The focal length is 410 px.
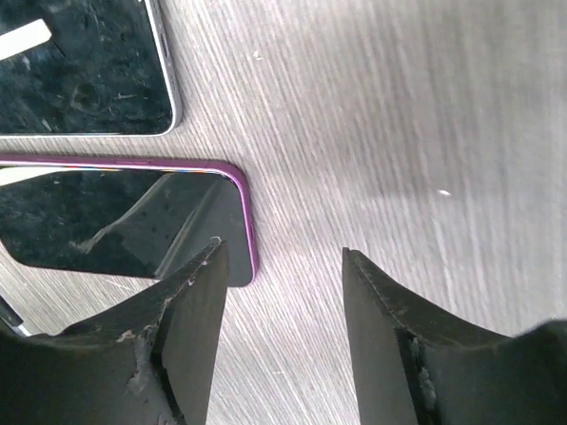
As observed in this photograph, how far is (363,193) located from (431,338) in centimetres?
11.1

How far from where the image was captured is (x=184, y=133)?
0.583ft

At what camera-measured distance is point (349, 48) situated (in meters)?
0.142

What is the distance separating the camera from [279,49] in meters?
0.148

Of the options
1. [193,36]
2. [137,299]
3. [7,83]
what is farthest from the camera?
[7,83]

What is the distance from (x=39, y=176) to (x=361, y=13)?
0.166 m

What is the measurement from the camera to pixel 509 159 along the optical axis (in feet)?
0.498

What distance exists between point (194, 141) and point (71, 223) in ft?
0.287

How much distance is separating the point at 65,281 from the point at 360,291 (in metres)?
0.220

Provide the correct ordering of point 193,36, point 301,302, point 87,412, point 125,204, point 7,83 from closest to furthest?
point 87,412 → point 193,36 → point 7,83 → point 125,204 → point 301,302

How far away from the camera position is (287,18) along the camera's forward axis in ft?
0.462

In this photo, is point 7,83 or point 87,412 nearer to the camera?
point 87,412

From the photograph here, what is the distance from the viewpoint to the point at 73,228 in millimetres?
216

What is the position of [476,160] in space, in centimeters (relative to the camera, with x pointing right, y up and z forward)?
(7.4, 2.0, 15.5)

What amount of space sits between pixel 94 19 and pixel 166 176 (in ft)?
0.220

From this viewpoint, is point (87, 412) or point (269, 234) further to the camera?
point (269, 234)

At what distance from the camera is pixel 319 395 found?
0.269m

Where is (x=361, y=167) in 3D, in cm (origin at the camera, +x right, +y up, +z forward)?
(3.2, 1.8, 16.8)

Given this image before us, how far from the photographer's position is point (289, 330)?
23.8 cm

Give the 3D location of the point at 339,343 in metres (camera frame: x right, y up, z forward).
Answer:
(0.032, -0.075, 0.235)

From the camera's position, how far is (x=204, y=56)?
0.156m

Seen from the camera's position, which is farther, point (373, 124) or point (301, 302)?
point (301, 302)

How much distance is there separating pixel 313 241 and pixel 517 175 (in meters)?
0.090
